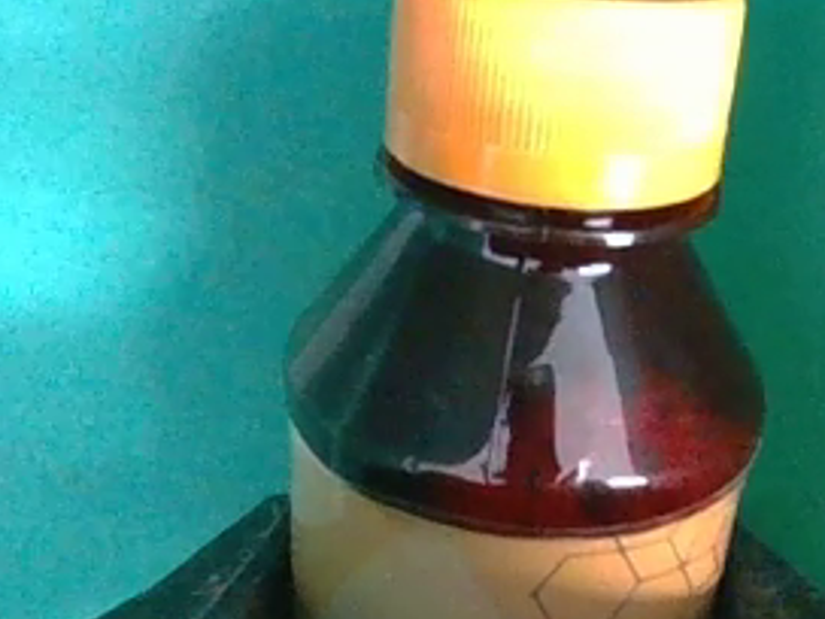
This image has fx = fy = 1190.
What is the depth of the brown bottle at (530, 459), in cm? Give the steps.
True span ≈ 4.1 cm
Endpoints: (295, 459), (750, 459)
Span in the image = 750 - 295 = 455 px
Distance from the camera = focal length · true span / span in the image = 1190 · 4.1 / 455 = 10.7 cm
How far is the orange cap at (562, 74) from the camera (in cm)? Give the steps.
True span ≈ 2.8 cm
Endpoints: (394, 55), (731, 95)
Span in the image = √((731 - 394)² + (95 - 55)²) = 339 px
Distance from the camera = focal length · true span / span in the image = 1190 · 2.8 / 339 = 9.8 cm
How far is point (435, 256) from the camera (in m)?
0.101
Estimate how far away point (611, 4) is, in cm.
8.9
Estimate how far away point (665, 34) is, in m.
0.091
